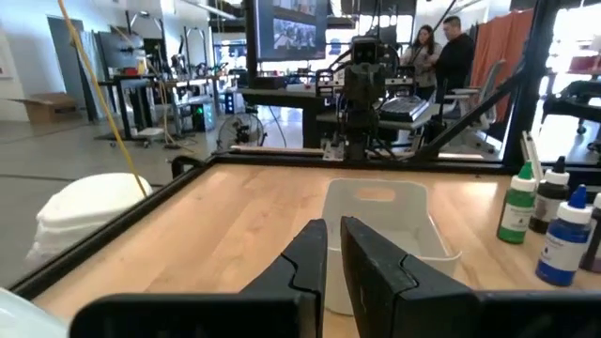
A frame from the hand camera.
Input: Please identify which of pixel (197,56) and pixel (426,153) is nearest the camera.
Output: pixel (426,153)
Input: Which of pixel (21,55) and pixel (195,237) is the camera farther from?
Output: pixel (21,55)
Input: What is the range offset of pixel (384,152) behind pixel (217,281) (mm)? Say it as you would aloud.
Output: four hundred nineteen millimetres
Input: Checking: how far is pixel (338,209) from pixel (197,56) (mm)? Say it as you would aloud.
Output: four thousand nine hundred thirty millimetres
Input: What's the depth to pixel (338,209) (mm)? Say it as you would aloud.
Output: four hundred sixty-five millimetres
